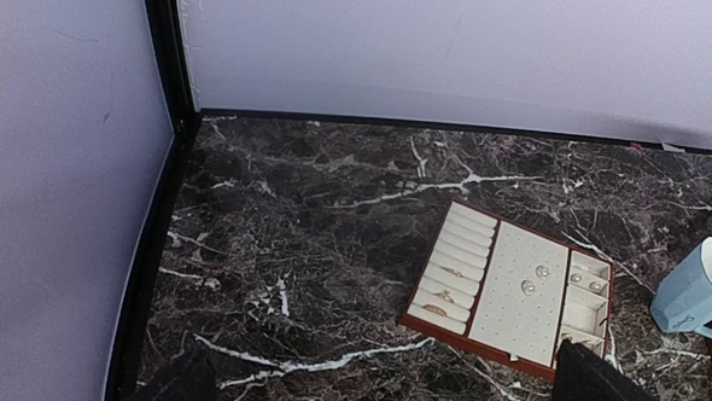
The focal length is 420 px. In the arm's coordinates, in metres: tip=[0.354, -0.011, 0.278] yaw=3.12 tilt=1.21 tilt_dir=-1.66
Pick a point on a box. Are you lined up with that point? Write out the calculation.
Box: pixel (502, 291)
Spot straight below the gripper: below the image
Offset right in the image ≈ 0.159 m
Offset up in the image ≈ 0.147 m
Image right, in the arm's axes = (cos(yaw), sin(yaw)) = (cos(3.12), sin(3.12)) = (-1.000, 0.022)
Image up, in the arm's axes = (-sin(yaw), cos(yaw)) = (-0.022, -1.000)
Move = offset right × image right + offset up × image up = 0.159 × (-1.000, 0.022) + 0.147 × (-0.022, -1.000) = (-0.162, -0.144) m
Goal = tip + move = (0.354, -0.011) + (-0.162, -0.144) = (0.192, -0.155) m
Length of the move = √((-0.162)² + (-0.144)²) = 0.217 m
Lined up (within 0.02 m)? 0.217 ≥ 0.02, so no
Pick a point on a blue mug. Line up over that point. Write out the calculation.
Blue mug: pixel (706, 288)
Spot straight below the gripper: below the image
Offset right in the image ≈ 0.357 m
Offset up in the image ≈ 0.097 m
Image right, in the arm's axes = (cos(yaw), sin(yaw)) = (cos(3.12), sin(3.12)) = (-1.000, 0.022)
Image up, in the arm's axes = (-sin(yaw), cos(yaw)) = (-0.022, -1.000)
Move = offset right × image right + offset up × image up = 0.357 × (-1.000, 0.022) + 0.097 × (-0.022, -1.000) = (-0.359, -0.089) m
Goal = tip + move = (0.354, -0.011) + (-0.359, -0.089) = (-0.005, -0.100) m
Length of the move = √((-0.359)² + (-0.089)²) = 0.370 m
Already lined up (within 0.02 m)? 0.370 ≥ 0.02, so no
